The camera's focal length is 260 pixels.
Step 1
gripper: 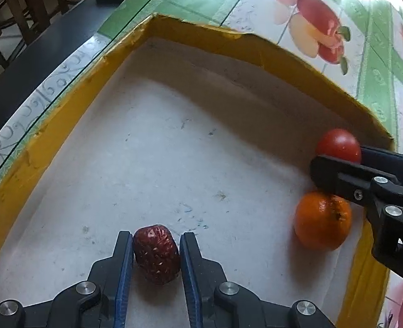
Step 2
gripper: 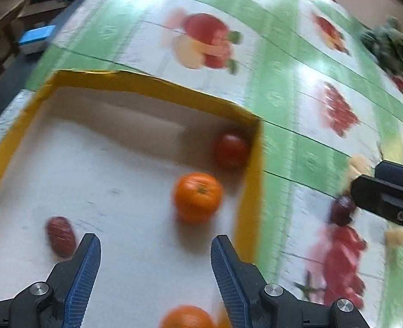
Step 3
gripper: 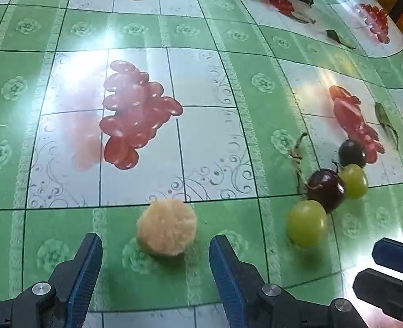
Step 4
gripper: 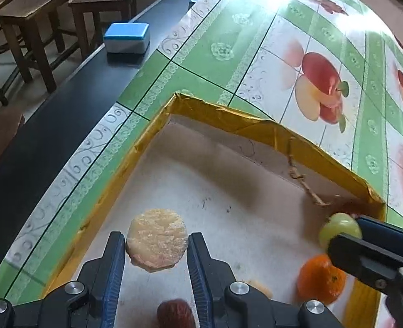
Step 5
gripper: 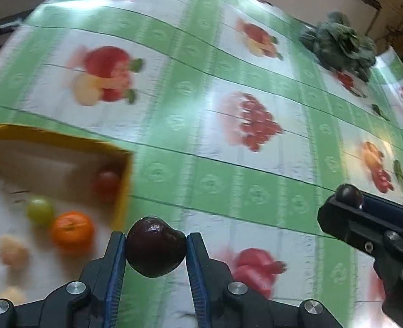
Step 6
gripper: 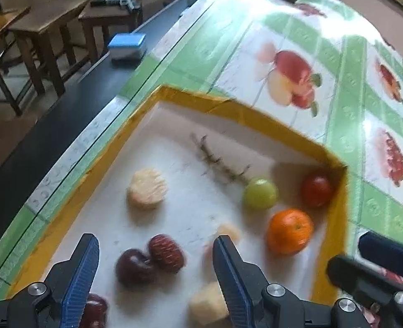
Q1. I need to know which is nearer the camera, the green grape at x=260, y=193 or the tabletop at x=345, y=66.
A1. The green grape, by the look of it.

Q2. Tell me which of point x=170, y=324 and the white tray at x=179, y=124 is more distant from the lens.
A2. The white tray at x=179, y=124, it's more distant.

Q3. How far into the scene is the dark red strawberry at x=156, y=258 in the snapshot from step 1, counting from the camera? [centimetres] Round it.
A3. Somewhere near 11 centimetres.

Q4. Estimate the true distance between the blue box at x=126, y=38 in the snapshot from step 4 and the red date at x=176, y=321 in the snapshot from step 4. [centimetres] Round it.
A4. It comes to 23 centimetres.

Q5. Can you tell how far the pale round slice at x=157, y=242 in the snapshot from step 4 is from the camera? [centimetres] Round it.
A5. 11 centimetres, roughly.

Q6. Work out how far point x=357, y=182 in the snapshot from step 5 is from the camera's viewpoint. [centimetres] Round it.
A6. Roughly 30 centimetres from the viewpoint.

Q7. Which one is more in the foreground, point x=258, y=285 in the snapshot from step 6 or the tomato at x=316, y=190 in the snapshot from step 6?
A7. It looks like point x=258, y=285 in the snapshot from step 6 is nearer.

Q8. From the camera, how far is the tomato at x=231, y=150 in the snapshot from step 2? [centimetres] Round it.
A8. 20 centimetres, roughly.

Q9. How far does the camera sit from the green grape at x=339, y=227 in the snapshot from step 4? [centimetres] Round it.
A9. Roughly 12 centimetres from the viewpoint.

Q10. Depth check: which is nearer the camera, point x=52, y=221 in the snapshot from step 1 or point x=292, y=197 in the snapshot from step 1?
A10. Point x=52, y=221 in the snapshot from step 1, by the look of it.

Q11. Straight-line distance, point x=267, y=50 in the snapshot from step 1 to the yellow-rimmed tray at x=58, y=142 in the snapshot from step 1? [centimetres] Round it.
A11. Looks like 13 centimetres.

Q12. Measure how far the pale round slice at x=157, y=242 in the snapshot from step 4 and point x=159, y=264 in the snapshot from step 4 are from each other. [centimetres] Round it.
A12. I'd say 1 centimetre.

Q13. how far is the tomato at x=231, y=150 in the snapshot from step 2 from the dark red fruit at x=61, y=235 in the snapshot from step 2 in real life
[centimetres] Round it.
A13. roughly 14 centimetres

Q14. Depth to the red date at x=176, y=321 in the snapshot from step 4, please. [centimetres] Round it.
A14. Around 12 centimetres.

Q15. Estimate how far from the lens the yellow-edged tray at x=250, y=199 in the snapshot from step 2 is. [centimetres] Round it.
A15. Depth: 18 centimetres.

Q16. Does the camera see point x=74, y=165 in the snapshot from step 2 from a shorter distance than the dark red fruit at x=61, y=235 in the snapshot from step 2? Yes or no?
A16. no

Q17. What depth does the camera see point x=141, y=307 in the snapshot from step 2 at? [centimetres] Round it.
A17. 15 centimetres.

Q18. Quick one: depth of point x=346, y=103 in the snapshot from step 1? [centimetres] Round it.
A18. 14 centimetres.

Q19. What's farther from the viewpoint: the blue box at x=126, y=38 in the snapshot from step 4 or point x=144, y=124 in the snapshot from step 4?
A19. The blue box at x=126, y=38 in the snapshot from step 4 is further away.

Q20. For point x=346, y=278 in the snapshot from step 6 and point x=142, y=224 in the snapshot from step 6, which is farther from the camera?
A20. Farther: point x=142, y=224 in the snapshot from step 6

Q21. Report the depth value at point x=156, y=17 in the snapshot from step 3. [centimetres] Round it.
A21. The depth is 22 centimetres.

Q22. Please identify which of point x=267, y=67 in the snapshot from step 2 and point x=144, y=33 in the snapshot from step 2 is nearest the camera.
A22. Point x=144, y=33 in the snapshot from step 2 is nearer.

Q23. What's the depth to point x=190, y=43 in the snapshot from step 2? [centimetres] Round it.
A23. The camera is 26 centimetres from point x=190, y=43 in the snapshot from step 2.

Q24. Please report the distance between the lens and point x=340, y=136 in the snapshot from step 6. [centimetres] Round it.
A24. I'd say 28 centimetres.

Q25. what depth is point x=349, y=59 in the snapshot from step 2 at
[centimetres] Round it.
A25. Around 38 centimetres.

